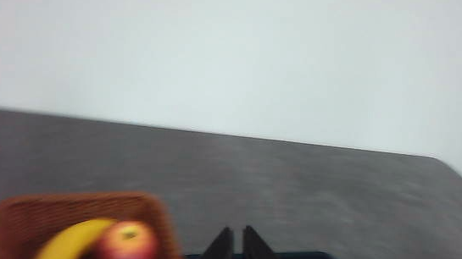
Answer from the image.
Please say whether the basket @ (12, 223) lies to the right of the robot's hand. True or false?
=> false
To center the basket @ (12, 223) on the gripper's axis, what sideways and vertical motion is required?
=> Move 10.1 in left and 6.5 in down.
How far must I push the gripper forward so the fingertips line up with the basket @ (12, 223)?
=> Around 10.8 in to go.
